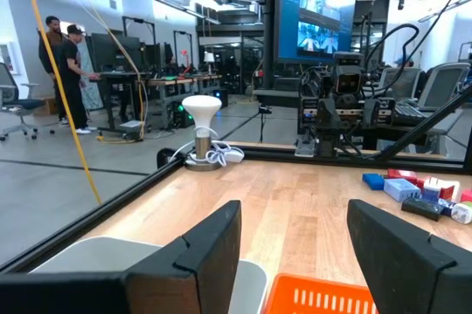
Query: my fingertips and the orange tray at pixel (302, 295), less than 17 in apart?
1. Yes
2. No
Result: 1. Yes
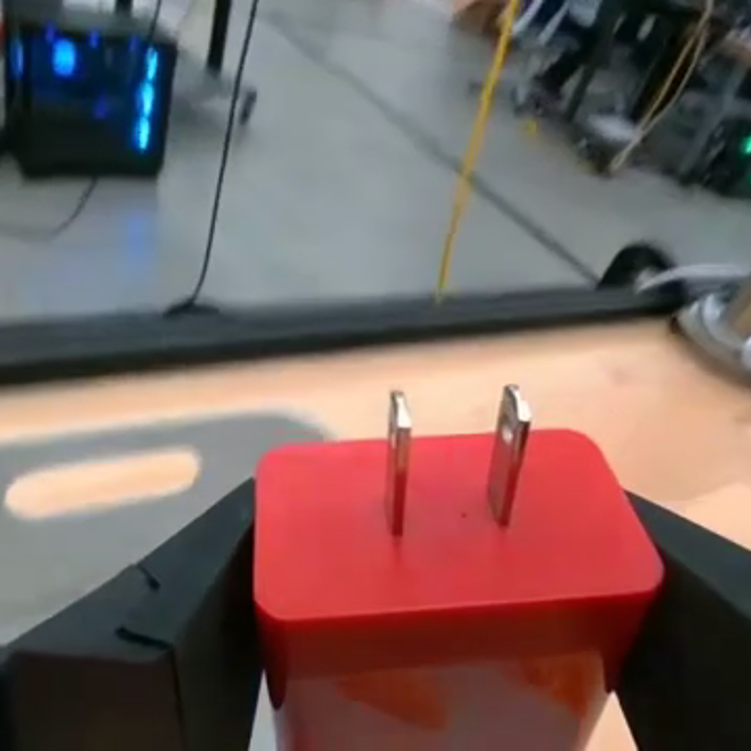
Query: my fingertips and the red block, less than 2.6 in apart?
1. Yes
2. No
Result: 1. Yes
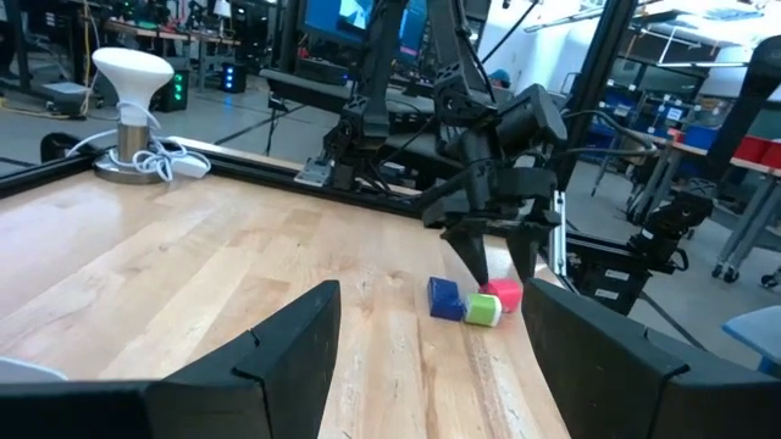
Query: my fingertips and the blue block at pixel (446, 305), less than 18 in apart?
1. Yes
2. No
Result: 1. Yes
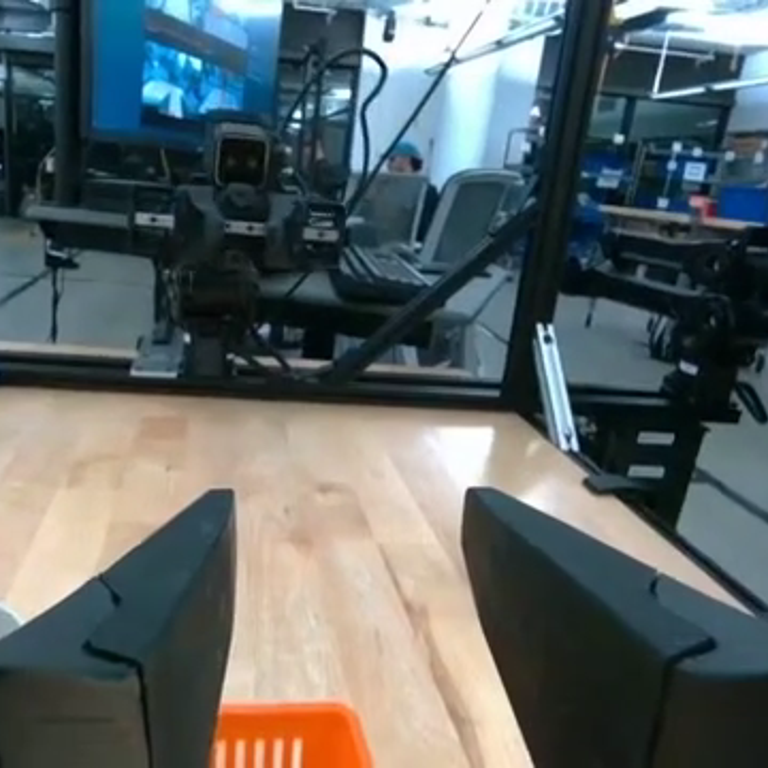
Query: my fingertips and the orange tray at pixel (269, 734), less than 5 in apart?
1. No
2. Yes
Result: 1. No
